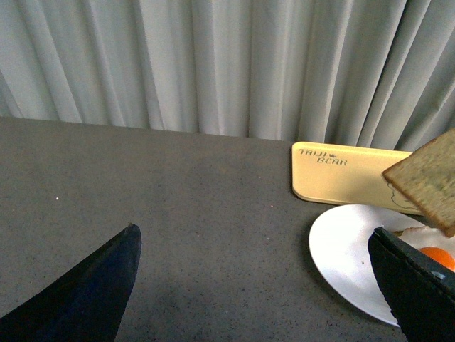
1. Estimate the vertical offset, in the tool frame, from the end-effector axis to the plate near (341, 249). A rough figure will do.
229 mm down
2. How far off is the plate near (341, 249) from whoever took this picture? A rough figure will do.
409 mm
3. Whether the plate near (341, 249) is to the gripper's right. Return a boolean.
True
